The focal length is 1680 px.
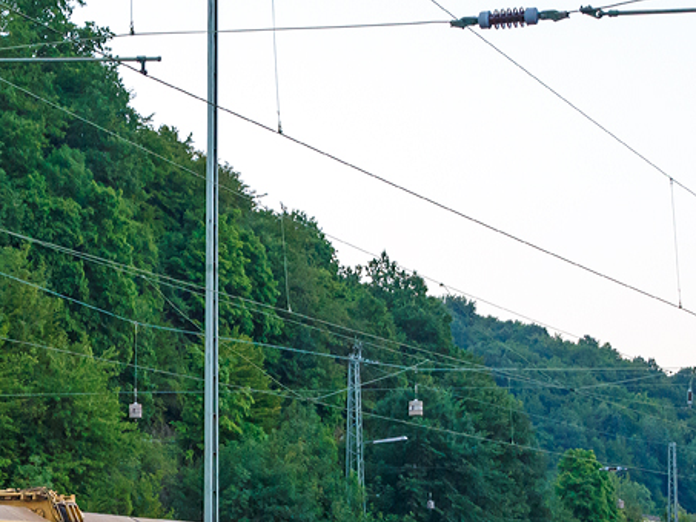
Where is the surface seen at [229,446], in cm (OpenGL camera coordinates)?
(-542, -854, -7730)

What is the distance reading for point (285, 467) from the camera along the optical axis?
243ft

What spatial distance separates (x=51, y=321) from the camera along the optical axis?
66.3 m

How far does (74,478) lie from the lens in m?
61.0

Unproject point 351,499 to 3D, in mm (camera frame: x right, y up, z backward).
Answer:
(146, -9970, -70232)

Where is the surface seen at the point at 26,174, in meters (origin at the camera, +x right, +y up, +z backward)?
(-14.43, 3.97, -75.03)

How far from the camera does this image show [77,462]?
60.6 metres

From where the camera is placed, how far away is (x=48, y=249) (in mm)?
73934

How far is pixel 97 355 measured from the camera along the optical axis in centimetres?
7364

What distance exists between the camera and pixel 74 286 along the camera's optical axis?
2946 inches

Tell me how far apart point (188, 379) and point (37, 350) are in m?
18.7

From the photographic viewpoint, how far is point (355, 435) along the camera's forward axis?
73148 millimetres

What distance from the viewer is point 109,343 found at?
76411 millimetres
